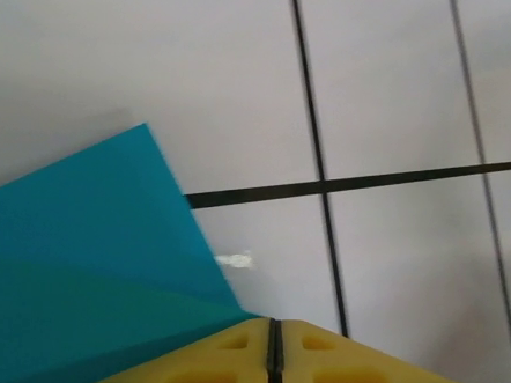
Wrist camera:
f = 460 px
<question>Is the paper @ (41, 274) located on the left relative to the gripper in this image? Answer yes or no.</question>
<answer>Yes.</answer>
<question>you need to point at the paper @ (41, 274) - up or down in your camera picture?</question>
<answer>Up.</answer>
